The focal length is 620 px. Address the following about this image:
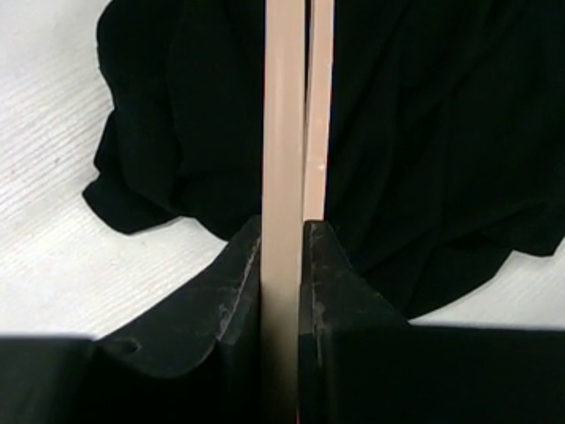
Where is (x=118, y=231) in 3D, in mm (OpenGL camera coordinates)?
(-99, -11, -384)

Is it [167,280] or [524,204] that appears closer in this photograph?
[524,204]

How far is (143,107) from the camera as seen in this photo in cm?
33.3

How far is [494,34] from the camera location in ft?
1.109

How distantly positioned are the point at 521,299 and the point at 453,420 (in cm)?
38.7

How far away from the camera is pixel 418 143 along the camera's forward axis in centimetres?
34.4

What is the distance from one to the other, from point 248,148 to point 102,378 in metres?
0.292

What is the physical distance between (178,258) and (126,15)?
147 millimetres

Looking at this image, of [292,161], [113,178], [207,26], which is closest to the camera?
[292,161]

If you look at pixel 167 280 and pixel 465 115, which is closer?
pixel 465 115

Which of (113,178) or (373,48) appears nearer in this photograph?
(373,48)

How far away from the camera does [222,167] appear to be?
33.2 centimetres

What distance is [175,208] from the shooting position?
357 mm

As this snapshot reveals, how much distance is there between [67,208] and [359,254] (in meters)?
0.181

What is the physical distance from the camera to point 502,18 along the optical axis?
13.31 inches

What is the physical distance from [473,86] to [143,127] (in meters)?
0.186

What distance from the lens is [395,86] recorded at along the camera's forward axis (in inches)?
13.27

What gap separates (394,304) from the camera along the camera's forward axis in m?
0.371

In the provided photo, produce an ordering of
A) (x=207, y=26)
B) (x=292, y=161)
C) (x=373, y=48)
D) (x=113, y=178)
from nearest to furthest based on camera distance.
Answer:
1. (x=292, y=161)
2. (x=207, y=26)
3. (x=373, y=48)
4. (x=113, y=178)

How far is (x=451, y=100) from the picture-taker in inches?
13.54

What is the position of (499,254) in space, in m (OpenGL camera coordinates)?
(0.130, -0.026, -0.371)

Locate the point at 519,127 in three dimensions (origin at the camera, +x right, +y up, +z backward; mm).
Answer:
(138, 49, -351)

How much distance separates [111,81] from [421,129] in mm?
174
